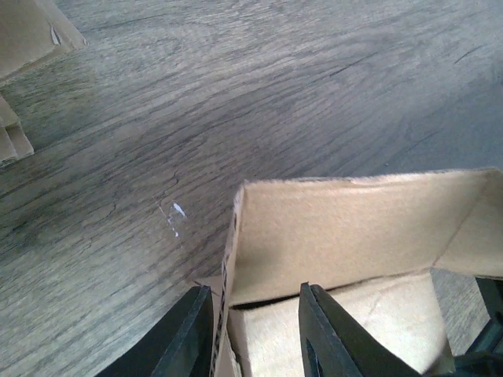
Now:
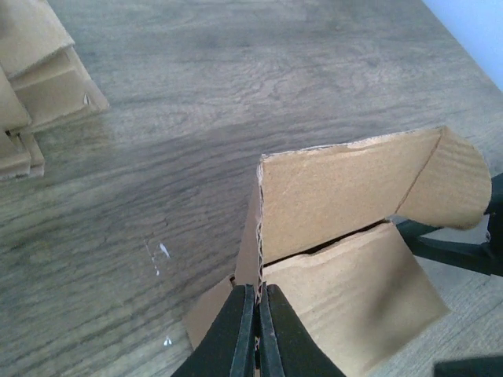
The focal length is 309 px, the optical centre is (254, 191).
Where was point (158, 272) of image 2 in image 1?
[177, 234]
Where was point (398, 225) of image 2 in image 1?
moved
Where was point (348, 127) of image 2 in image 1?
[359, 44]
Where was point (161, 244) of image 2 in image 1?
[175, 204]
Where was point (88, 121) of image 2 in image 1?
[59, 59]
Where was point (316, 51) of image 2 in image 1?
out of view
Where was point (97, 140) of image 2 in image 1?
[76, 85]
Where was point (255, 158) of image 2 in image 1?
[261, 92]
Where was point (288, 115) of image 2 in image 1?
[294, 32]
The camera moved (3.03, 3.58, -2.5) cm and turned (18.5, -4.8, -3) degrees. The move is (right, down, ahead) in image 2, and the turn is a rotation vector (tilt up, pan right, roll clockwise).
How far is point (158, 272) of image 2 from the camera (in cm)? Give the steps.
Match in image 1: (177, 234)
Lens distortion: small
Corrected for the turn = (177, 234) rotated by (-18.5, 4.8, 3) degrees = (193, 339)
Parallax in y = 339 - 272 = 67 px
Pixels from centre = 339 - 191 = 148 px
Depth = (focal length · move down - pixels from centre · move ahead) / parallax = (309 · 3.58 - 148 · (-2.5)) / 67 = (1106.22 - (-370)) / 67 = 1476.22 / 67 = 22.0 cm
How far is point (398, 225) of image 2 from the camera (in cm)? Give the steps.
Match in image 1: it moved, so can't triangulate
Depth ≈ 18.6 cm
